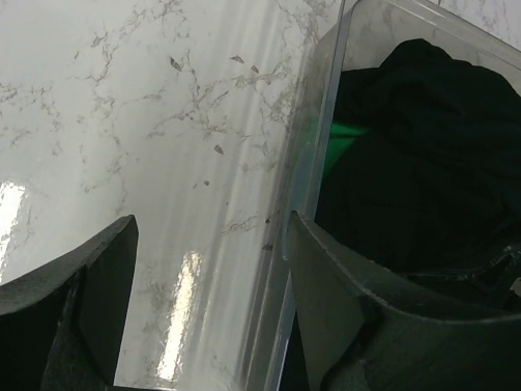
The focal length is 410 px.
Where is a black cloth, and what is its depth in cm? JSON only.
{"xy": [440, 183], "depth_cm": 35.7}
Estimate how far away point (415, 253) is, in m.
0.353
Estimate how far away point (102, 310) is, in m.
0.104
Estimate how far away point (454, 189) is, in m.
0.355
